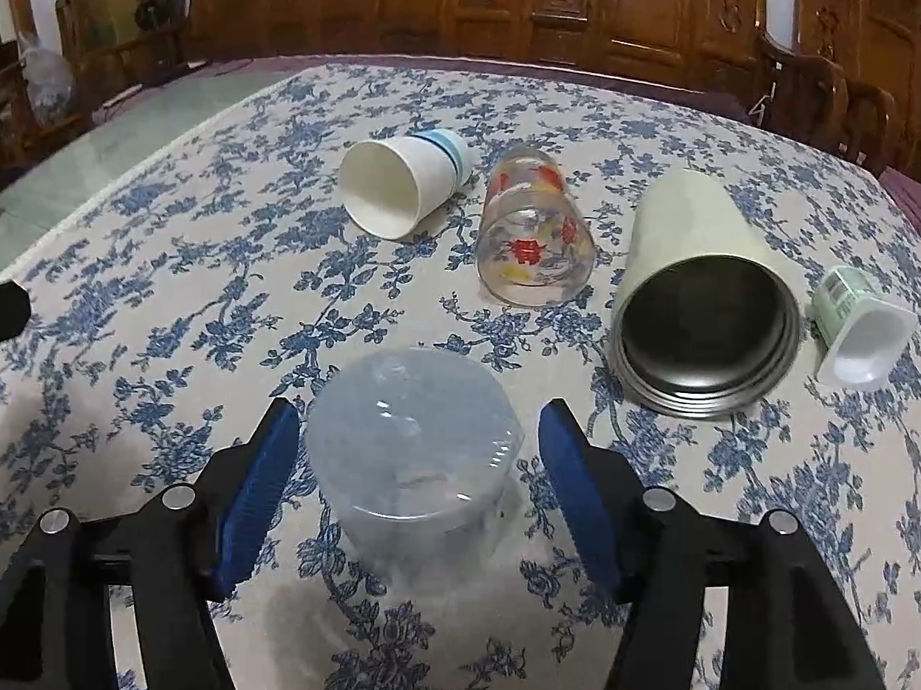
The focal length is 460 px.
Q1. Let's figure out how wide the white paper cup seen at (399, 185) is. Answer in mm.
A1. roughly 63 mm

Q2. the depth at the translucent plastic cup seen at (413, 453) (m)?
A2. roughly 0.108 m

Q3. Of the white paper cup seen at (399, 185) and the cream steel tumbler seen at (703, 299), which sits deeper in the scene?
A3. the white paper cup

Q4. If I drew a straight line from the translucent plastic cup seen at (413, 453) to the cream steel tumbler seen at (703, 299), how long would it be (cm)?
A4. roughly 17.2 cm

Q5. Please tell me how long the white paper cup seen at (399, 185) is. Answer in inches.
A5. roughly 3.8 in

